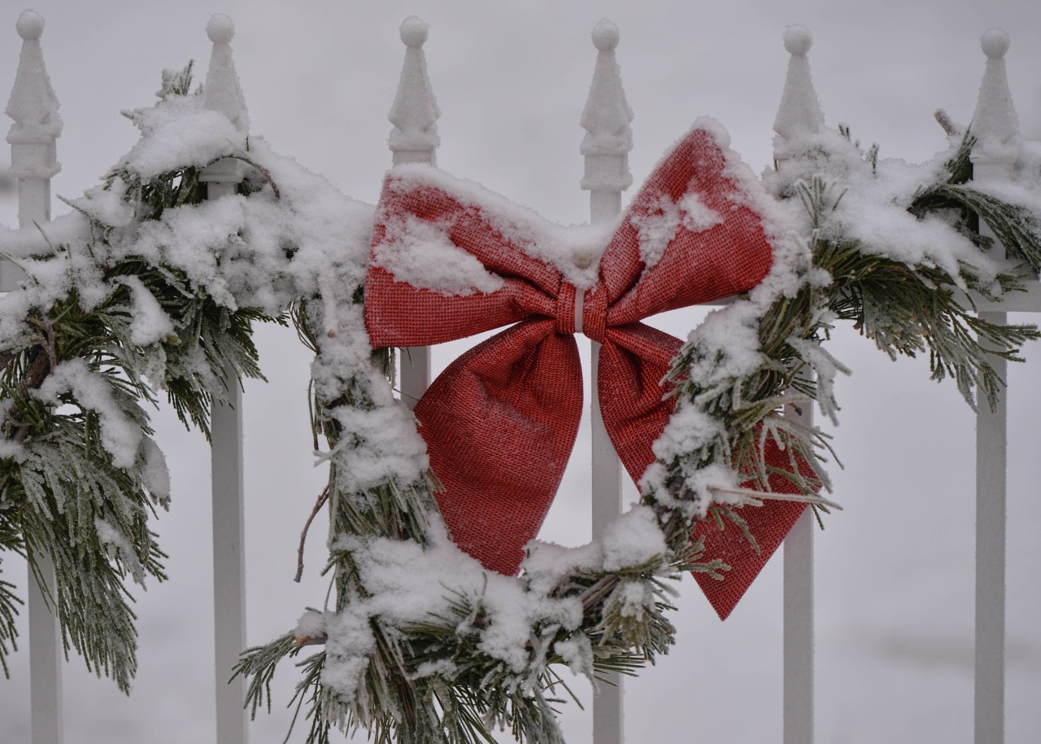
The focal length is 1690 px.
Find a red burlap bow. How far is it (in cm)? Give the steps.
Pixel: (536, 354)
Edges: (445, 521), (711, 137)
Size in pixels = sqrt((711 - 445)^2 + (521 - 137)^2) = 467 px
Physical size ≈ 27.0 cm
Depth = focal length * physical size / size in pixels = 1690 * 27.0 / 467 = 97.7 cm
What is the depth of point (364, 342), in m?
0.976
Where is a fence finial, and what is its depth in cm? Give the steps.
Pixel: (606, 115)
Edges: (606, 19), (608, 189)
Size in pixels = sqrt((608 - 606)^2 + (189 - 19)^2) = 170 px
Physical size ≈ 10.1 cm
Depth = focal length * physical size / size in pixels = 1690 * 10.1 / 170 = 100.4 cm
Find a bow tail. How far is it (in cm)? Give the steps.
Pixel: (651, 419)
Edges: (605, 335), (761, 569)
Size in pixels = sqrt((761 - 605)^2 + (569 - 335)^2) = 281 px
Physical size ≈ 16.4 cm
Depth = focal length * physical size / size in pixels = 1690 * 16.4 / 281 = 98.6 cm
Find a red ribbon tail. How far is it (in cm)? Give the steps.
Pixel: (760, 527)
Edges: (710, 602), (799, 461)
Size in pixels = sqrt((799 - 710)^2 + (602 - 461)^2) = 167 px
Physical size ≈ 10.0 cm
Depth = focal length * physical size / size in pixels = 1690 * 10.0 / 167 = 101.2 cm
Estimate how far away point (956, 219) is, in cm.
99.1
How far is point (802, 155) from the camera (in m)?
0.988
